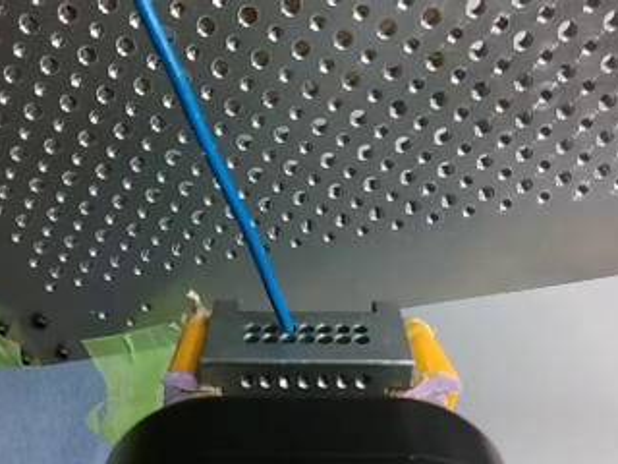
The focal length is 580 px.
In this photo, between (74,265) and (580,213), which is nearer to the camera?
(580,213)

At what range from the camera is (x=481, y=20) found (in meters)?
0.269

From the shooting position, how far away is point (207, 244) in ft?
1.145

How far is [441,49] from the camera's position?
0.276 metres

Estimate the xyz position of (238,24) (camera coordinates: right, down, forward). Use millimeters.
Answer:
(-32, -95, 270)

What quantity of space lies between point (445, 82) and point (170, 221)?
0.557 feet

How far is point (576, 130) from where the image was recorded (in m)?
0.301

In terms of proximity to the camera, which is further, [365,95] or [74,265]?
[74,265]

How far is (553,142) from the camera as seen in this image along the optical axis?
304mm

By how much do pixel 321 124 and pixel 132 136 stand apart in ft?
0.324

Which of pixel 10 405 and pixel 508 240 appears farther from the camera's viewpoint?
pixel 10 405

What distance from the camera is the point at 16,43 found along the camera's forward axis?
275mm

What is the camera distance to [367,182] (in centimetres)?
32.3

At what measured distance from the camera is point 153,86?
0.942 ft

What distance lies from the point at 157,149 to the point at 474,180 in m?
0.171

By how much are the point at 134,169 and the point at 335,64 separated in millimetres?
122

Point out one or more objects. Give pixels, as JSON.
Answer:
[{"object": "dark grey connector", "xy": [304, 358]}, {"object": "blue cable", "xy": [217, 165]}]

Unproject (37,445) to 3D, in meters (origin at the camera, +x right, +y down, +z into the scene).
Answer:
(-0.256, 0.201, 0.542)
